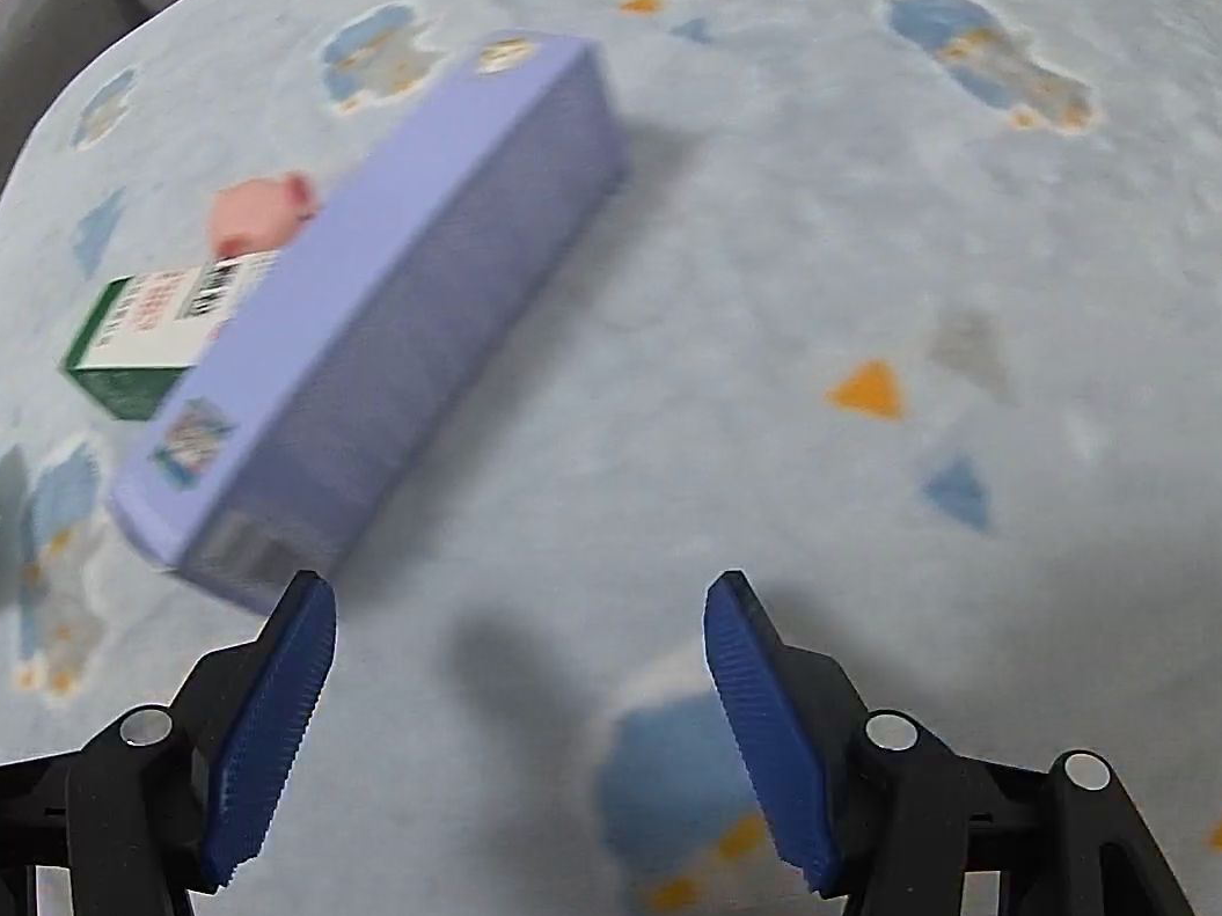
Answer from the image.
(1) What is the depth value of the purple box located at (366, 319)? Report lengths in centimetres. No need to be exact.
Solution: 14 cm from the camera.
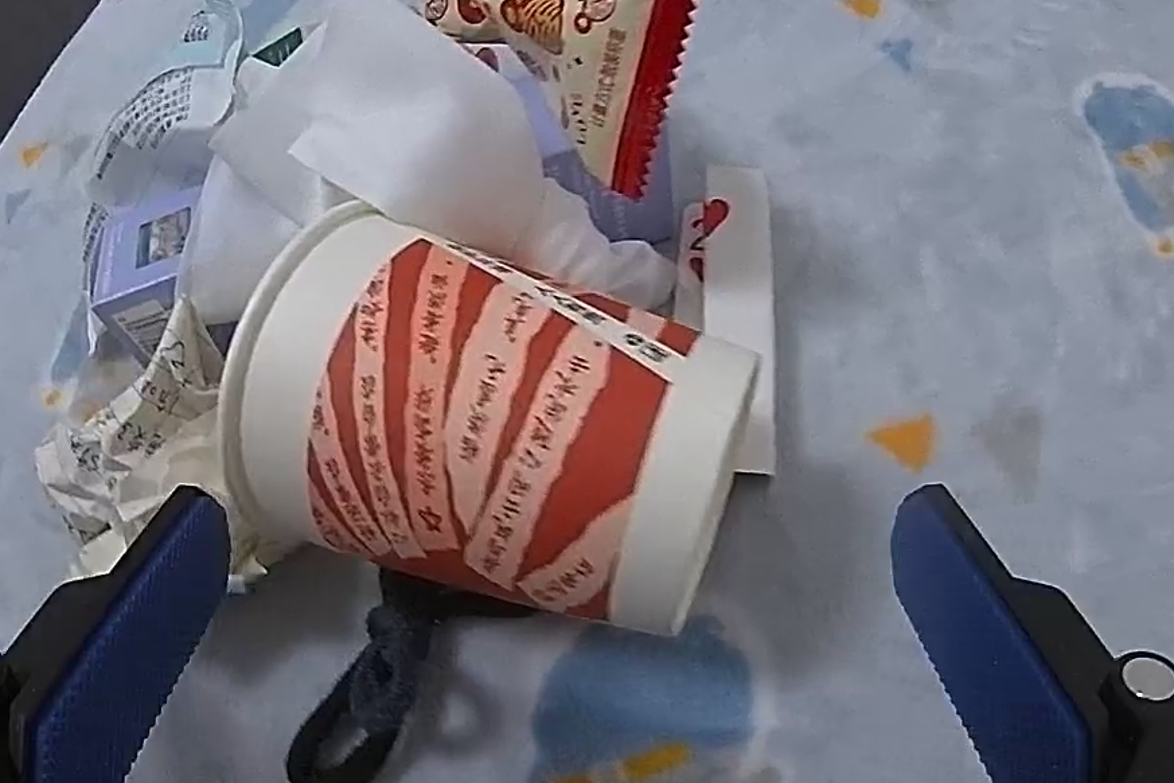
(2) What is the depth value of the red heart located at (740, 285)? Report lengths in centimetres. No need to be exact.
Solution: 20 cm from the camera.
